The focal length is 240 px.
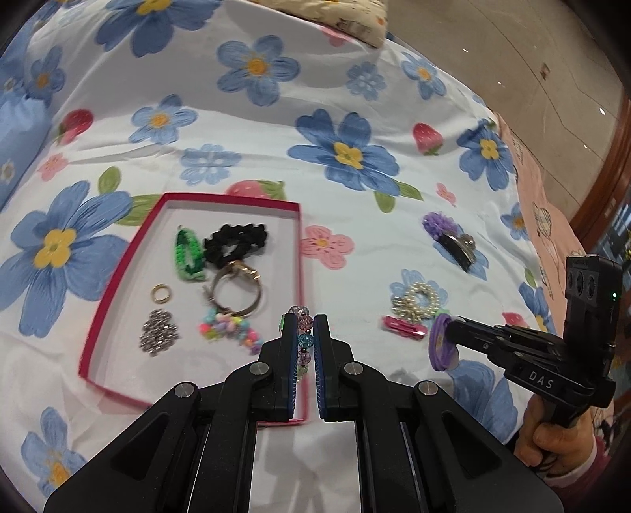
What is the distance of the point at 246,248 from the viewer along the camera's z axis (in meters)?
0.288

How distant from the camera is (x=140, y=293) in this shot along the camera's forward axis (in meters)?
0.229

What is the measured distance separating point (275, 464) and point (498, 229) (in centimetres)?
77.4

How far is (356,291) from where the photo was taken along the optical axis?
30.0 centimetres

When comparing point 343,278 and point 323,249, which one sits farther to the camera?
point 323,249

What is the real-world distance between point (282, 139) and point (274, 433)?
50.8cm

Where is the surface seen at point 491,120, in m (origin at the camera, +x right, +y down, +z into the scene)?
(0.685, -0.507, 0.580)

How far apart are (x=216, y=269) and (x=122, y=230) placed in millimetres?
154

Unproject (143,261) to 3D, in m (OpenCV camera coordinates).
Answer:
(-0.200, 0.002, 0.257)

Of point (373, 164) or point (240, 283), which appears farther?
point (373, 164)

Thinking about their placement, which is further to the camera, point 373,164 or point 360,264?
point 373,164

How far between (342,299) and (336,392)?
220mm

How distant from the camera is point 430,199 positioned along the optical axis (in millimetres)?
543

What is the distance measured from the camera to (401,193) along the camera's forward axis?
509 millimetres

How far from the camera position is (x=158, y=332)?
206 millimetres

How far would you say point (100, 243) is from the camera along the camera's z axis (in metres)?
0.240

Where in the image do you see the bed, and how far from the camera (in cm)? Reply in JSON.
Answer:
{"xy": [355, 99], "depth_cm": 49.9}

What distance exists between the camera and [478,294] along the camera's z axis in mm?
353
